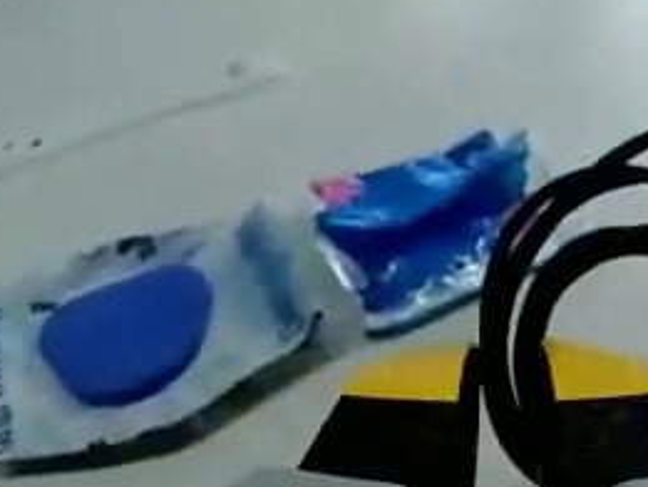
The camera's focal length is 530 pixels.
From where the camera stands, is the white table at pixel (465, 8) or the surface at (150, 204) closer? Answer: surface at (150, 204)
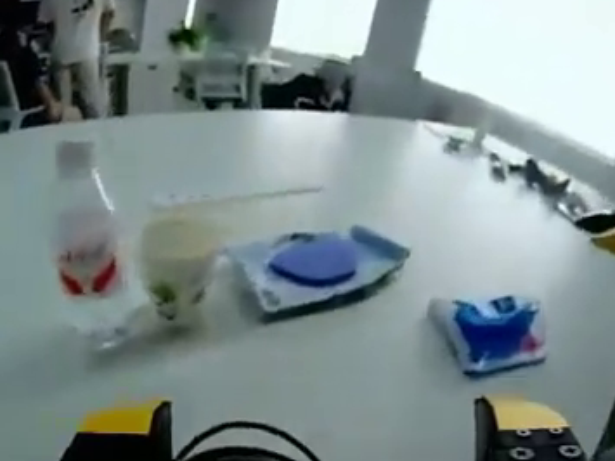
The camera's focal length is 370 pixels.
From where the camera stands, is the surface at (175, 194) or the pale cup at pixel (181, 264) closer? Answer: pale cup at pixel (181, 264)
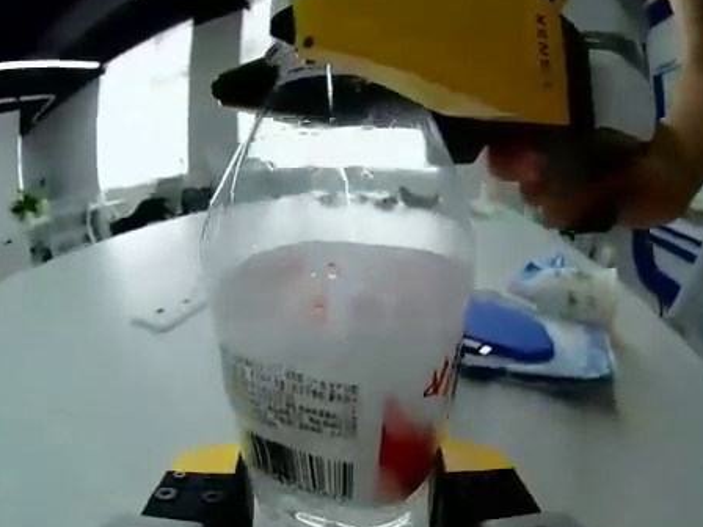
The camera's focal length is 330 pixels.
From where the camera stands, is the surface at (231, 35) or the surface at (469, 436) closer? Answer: surface at (469, 436)
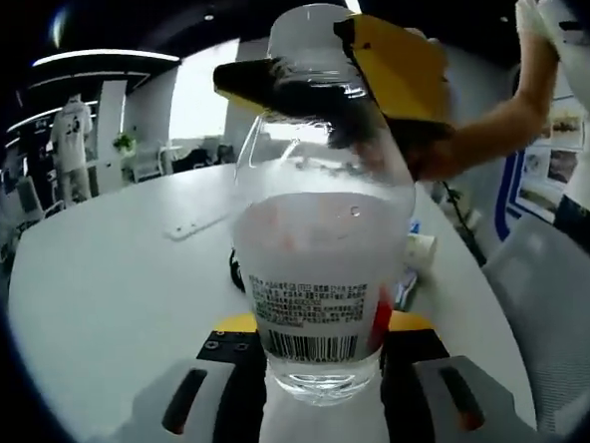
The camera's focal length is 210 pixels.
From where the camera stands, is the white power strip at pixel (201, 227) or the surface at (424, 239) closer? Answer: surface at (424, 239)
